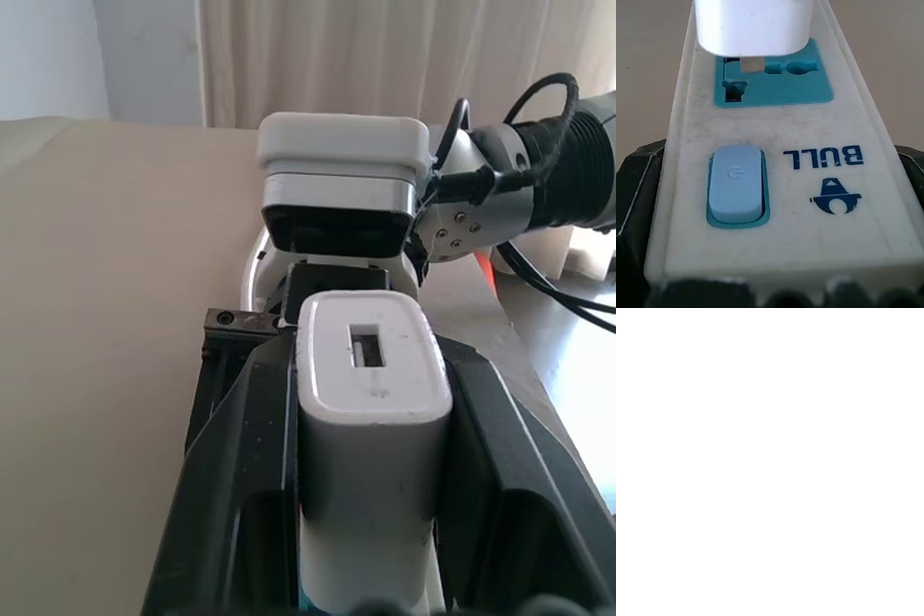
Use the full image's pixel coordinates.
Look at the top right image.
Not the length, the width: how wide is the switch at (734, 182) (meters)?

Roughly 0.011 meters

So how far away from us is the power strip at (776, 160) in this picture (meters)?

Roughly 0.076 meters

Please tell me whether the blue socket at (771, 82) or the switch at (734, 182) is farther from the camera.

The blue socket

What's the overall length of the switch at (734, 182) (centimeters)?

Roughly 1.7 centimeters

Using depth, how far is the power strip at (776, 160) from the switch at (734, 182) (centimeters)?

Roughly 1.3 centimeters

